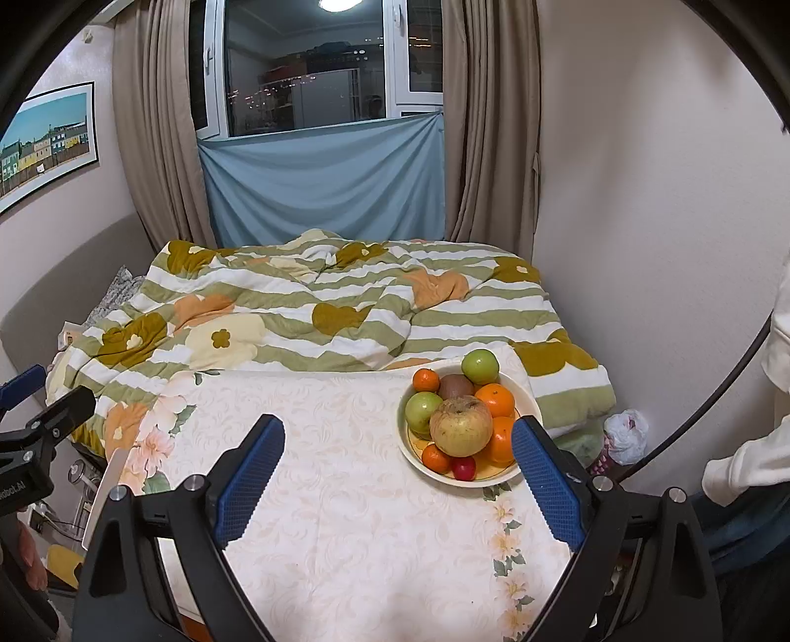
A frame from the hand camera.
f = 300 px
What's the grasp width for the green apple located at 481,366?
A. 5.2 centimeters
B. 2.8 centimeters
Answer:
A
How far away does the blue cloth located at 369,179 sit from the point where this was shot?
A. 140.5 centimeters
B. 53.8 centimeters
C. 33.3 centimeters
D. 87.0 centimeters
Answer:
A
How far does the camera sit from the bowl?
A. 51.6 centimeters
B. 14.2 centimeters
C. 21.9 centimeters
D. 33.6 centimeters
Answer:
D
